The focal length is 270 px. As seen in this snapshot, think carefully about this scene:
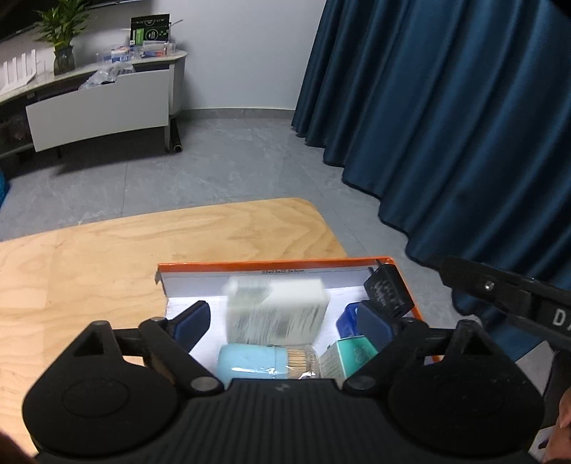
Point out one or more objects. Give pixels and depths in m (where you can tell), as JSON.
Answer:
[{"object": "orange tray", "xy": [271, 266], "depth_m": 0.233}, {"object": "wooden table", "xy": [107, 257], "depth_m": 0.250}, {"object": "blurred white box", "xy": [277, 311]}]

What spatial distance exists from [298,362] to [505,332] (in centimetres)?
82.3

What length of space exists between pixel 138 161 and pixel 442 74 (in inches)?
50.12

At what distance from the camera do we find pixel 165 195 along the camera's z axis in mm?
910

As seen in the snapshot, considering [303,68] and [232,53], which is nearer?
[232,53]

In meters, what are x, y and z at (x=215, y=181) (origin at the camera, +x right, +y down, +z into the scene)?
(-0.274, -0.248, 1.020)

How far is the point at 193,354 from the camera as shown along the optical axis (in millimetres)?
205

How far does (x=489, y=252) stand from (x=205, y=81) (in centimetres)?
156.0

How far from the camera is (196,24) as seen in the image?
3.092ft

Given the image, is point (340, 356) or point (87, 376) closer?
point (87, 376)

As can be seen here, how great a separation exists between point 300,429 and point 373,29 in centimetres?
124.9

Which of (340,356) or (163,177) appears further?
(163,177)

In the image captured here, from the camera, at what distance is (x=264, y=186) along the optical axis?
1.060m

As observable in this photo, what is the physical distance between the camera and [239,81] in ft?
4.295

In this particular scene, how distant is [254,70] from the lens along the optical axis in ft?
4.188

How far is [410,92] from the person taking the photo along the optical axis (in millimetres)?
820

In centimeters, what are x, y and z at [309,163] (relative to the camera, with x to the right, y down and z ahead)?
(12.4, -40.0, 127.6)

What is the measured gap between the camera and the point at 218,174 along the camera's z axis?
1.059 meters
